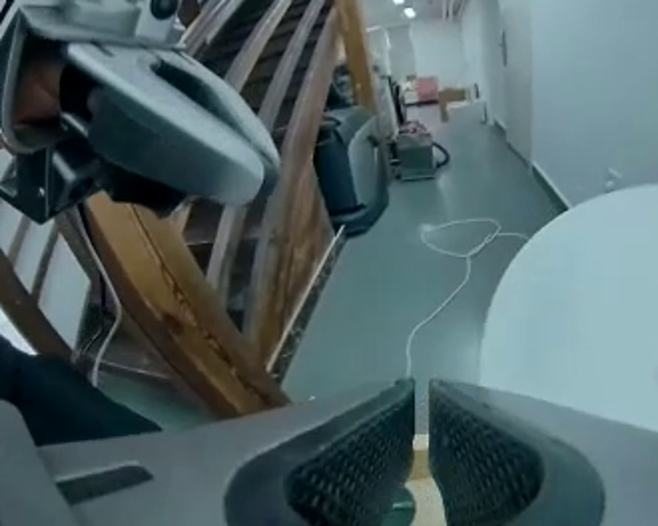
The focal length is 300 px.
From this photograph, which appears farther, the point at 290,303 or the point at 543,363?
the point at 290,303

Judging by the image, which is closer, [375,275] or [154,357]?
[154,357]

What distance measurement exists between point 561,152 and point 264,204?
1684 millimetres

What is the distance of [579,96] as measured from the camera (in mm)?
988

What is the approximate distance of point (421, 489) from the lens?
29.3 centimetres

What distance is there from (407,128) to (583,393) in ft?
8.34

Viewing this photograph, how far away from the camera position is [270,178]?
0.434 feet

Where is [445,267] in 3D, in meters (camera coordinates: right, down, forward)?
(0.577, 0.031, 1.424)

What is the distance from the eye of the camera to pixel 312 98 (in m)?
1.51

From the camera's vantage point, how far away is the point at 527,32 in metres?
1.49

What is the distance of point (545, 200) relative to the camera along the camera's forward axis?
1619 mm

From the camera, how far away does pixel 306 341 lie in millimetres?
1330

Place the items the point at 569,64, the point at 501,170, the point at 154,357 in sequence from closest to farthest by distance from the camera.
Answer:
the point at 154,357
the point at 569,64
the point at 501,170

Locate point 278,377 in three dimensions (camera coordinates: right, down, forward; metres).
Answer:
(-0.206, 0.436, 1.165)

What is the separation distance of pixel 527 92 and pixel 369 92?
1290mm

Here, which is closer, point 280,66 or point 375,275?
point 280,66

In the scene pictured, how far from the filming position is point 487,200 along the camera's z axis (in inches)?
72.37

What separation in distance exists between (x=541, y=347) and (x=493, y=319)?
0.04 metres

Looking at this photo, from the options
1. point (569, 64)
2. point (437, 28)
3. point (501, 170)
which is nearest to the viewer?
point (569, 64)

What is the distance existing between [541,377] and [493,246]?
1.51 m

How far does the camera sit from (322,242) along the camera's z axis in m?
1.62

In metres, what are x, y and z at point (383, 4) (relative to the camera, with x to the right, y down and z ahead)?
(0.528, -3.601, 3.316)

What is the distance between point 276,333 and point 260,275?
0.24 m
